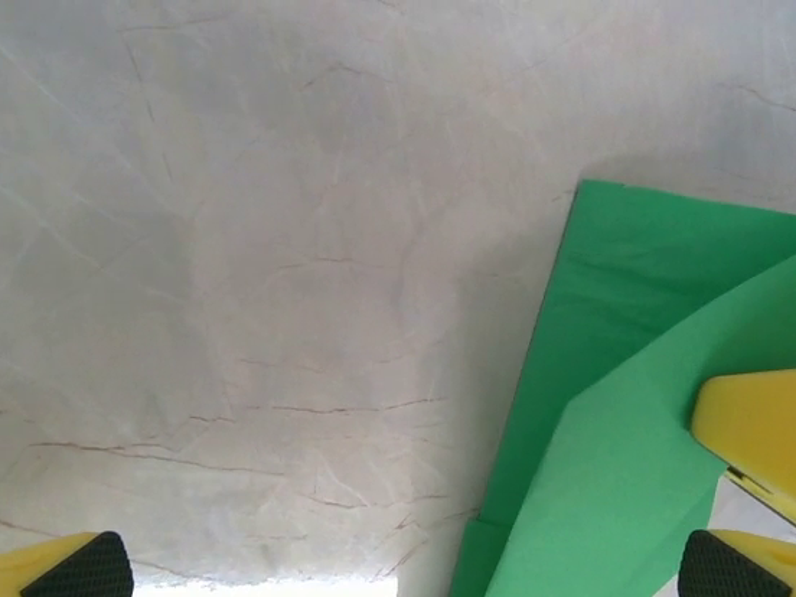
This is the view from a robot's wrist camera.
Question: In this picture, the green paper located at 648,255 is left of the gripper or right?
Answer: right

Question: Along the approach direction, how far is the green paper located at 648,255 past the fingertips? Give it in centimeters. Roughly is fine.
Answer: 9

